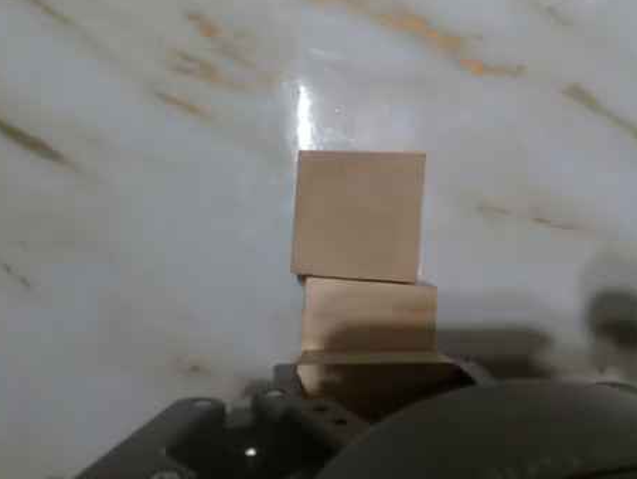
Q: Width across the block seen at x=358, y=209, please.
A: The breadth of the block seen at x=358, y=209 is about 4.7 centimeters.
